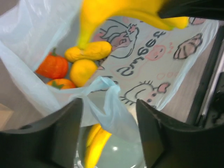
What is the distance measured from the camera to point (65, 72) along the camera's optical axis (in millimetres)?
334

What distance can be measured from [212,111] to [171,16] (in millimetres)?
366

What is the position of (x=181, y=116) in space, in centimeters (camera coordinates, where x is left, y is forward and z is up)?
(-19.9, 39.2, -9.1)

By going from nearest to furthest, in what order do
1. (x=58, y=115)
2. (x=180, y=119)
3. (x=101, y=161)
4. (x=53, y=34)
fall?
(x=58, y=115) → (x=53, y=34) → (x=101, y=161) → (x=180, y=119)

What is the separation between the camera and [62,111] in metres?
0.10

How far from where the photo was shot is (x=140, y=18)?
18.2cm

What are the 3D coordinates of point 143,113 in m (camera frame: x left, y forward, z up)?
(-0.027, 0.118, -0.024)

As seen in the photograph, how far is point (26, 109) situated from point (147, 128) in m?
0.34

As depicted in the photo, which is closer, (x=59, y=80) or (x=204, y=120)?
(x=59, y=80)

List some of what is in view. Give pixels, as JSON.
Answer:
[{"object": "plastic bag", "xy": [147, 70]}]

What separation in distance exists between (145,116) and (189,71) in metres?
0.38

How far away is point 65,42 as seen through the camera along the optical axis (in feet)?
1.25

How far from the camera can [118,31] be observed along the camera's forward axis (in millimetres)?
406

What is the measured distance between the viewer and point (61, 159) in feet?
0.28

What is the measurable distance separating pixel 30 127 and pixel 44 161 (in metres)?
0.02

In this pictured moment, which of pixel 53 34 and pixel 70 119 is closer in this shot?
pixel 70 119

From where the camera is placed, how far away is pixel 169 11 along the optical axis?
0.502ft

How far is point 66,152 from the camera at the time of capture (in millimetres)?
97
